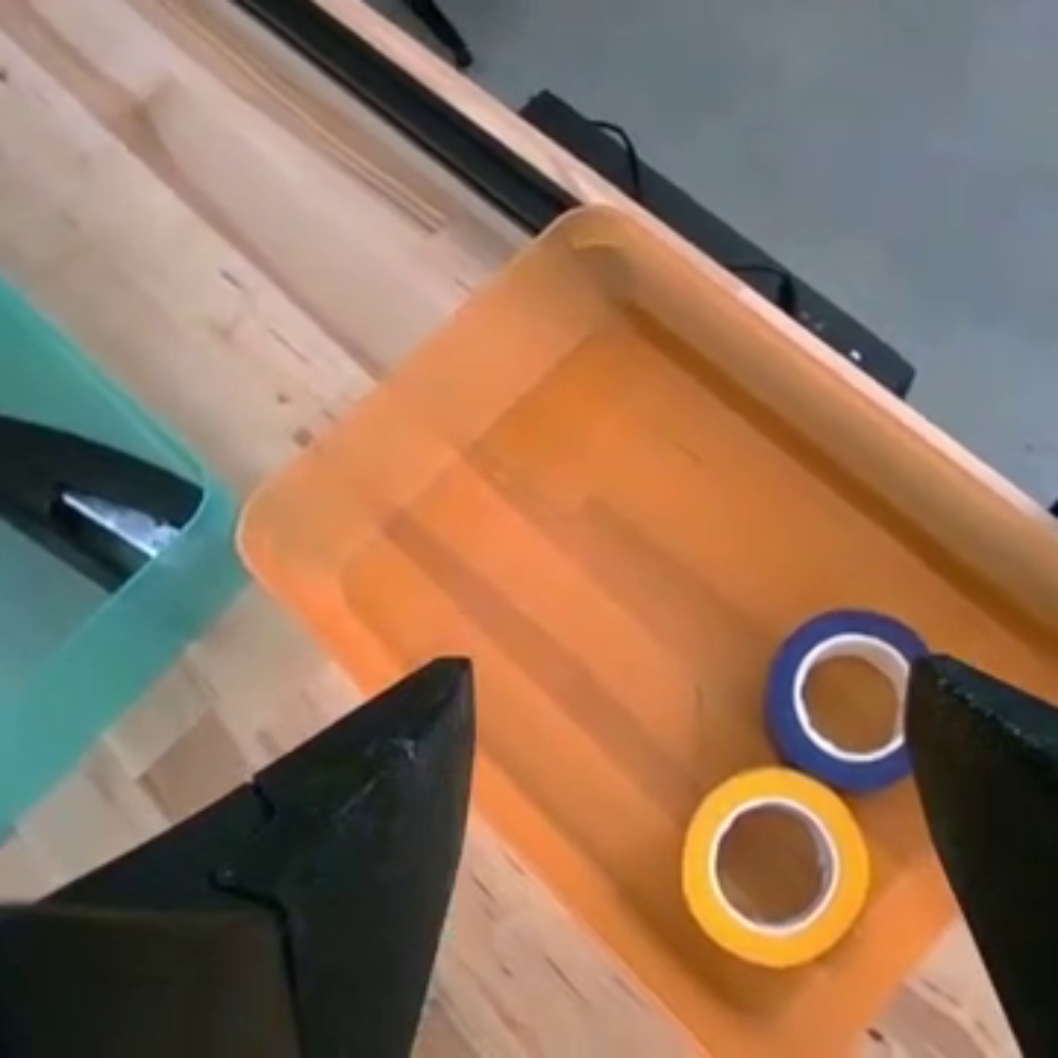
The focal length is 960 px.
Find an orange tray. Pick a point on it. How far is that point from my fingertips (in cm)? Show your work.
Where the fingertips would meet: at (705, 693), depth ~ 10.9 cm
Orange tray: at (618, 483), depth ~ 38.9 cm
Forward = object depth - fingertip depth = 38.9 - 10.9 = 28.0 cm
Right of the fingertips ~ -0.8 cm
Down from the fingertips ~ -3.8 cm
Straight-line distance = sqrt(forward**2 + right**2 + down**2) = sqrt(28.0**2 + (-0.8)**2 + (-3.8)**2) = 28.3 cm
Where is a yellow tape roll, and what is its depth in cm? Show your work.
Position in the image: (789, 941)
Edges: (775, 768), (775, 965)
Size in pixels = 965 - 768 = 197 px
Real size ~ 6.1 cm
Distance = focal length * real size / size in pixels = 960 * 6.1 / 197 = 29.7 cm
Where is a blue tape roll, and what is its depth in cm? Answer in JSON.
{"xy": [847, 633], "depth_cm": 33.9}
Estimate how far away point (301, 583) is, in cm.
36.8
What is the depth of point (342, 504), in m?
0.364
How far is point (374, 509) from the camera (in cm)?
38.0
